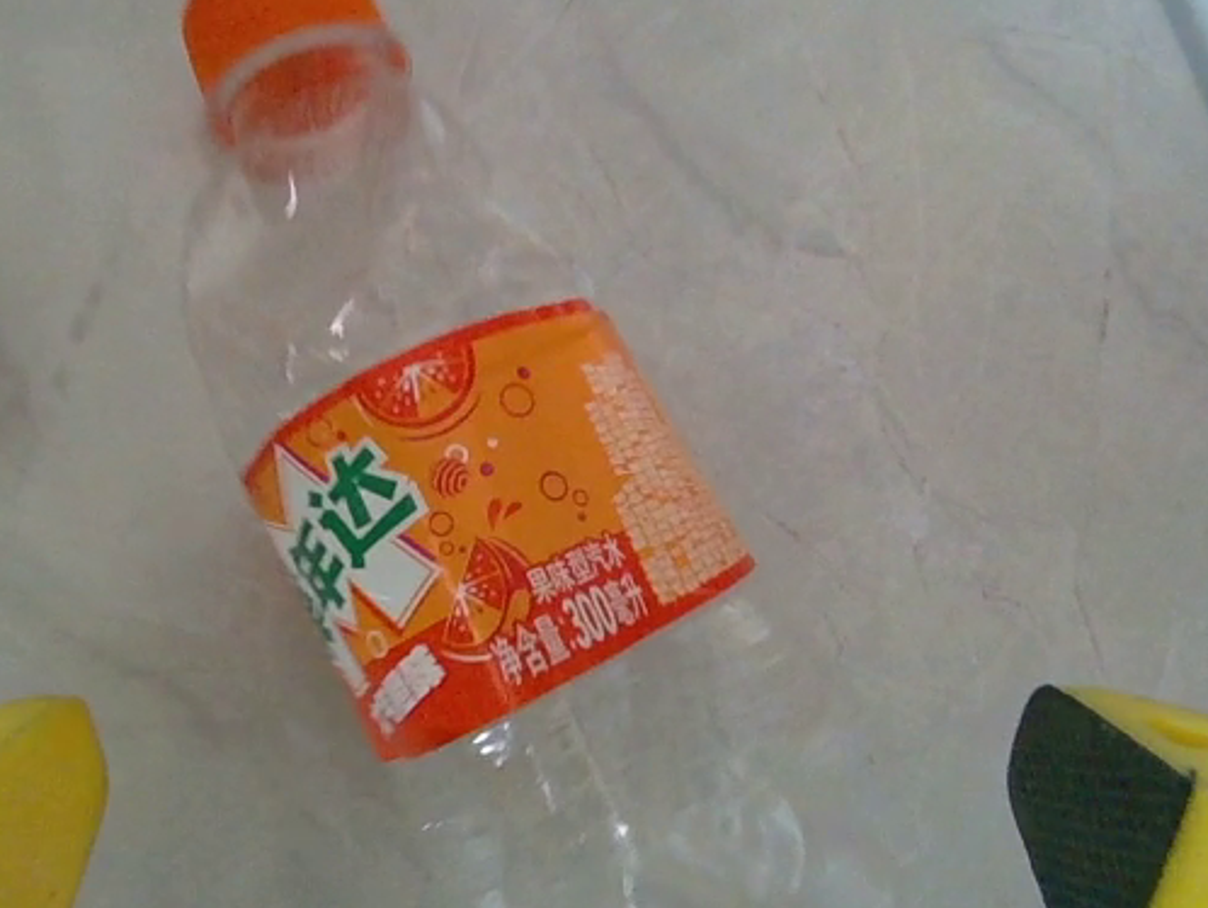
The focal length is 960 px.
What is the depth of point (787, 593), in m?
0.17
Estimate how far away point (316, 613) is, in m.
0.12
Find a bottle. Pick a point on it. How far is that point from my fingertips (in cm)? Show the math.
Where the fingertips would meet: pixel (559, 746), depth ≈ 9.3 cm
Bottle: pixel (510, 552), depth ≈ 10.4 cm
Forward = object depth - fingertip depth = 10.4 - 9.3 = 1.1 cm
Right of the fingertips ≈ -0.5 cm
Down from the fingertips ≈ -1.7 cm
Distance = √(forward² + right² + down²) = √(1.1² + (-0.5)² + (-1.7)²) = 2.1 cm
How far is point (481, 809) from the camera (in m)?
0.15
